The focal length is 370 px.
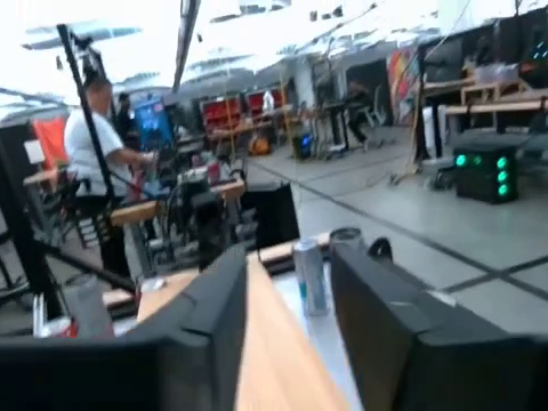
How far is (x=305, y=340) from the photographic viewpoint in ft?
1.286

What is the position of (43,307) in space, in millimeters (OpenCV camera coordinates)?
(-486, 216, 748)

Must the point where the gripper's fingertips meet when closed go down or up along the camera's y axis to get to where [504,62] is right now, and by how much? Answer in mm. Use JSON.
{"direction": "up", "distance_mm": 1358}

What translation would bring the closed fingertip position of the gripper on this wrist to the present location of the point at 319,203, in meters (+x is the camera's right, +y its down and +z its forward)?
(0.498, -0.039, 4.133)

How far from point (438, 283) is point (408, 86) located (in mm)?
3729

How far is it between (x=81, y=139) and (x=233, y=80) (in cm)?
299.1

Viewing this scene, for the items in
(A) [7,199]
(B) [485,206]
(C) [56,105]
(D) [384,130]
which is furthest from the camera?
(D) [384,130]

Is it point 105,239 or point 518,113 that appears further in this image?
point 518,113

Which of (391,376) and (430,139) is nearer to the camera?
(391,376)

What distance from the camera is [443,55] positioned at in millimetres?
3980

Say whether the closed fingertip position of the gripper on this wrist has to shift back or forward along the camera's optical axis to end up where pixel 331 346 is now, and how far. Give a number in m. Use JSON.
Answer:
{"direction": "forward", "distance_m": 0.485}

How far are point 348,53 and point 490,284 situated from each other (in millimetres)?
3851

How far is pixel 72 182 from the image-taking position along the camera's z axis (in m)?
2.252

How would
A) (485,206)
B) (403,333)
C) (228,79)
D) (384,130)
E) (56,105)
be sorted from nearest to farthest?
1. (403,333)
2. (485,206)
3. (56,105)
4. (228,79)
5. (384,130)

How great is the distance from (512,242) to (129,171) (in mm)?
2593

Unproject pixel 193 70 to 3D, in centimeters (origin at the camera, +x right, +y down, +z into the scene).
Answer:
(-105.1, -176.0, 475.0)

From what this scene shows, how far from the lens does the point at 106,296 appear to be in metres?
0.867

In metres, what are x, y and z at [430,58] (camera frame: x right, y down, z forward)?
(1.664, -1.562, 4.027)

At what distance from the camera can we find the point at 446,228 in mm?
3000

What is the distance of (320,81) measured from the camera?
16.799 ft

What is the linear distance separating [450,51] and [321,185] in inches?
77.92

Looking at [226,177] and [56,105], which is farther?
[56,105]

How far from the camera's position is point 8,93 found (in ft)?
13.320

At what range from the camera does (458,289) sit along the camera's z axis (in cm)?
219.4

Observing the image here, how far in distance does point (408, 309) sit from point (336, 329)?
0.601 meters

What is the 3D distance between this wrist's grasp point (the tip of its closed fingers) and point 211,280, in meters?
0.034

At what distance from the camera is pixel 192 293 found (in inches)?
2.89
